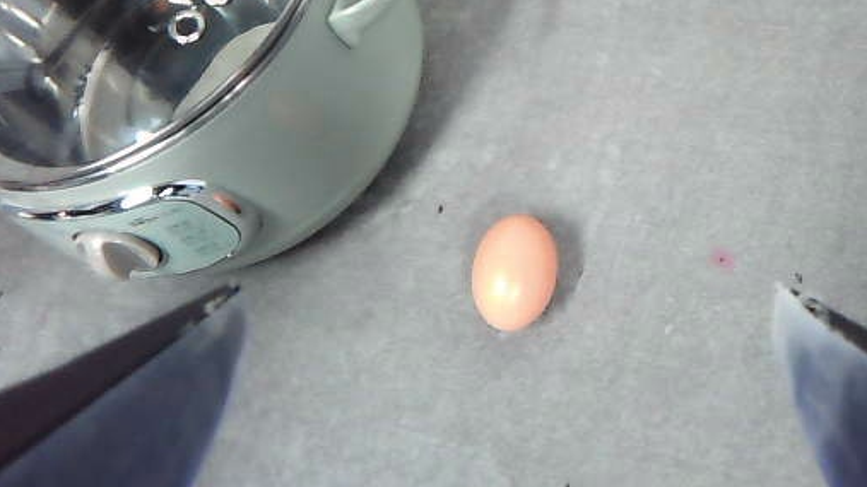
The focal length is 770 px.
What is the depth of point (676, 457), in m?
0.35
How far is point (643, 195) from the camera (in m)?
0.41
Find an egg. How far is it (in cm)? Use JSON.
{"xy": [517, 262], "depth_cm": 37.4}
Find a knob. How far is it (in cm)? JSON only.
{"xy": [113, 253], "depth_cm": 36.8}
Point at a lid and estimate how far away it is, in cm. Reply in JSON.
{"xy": [94, 69], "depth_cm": 46.3}
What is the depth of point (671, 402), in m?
0.36
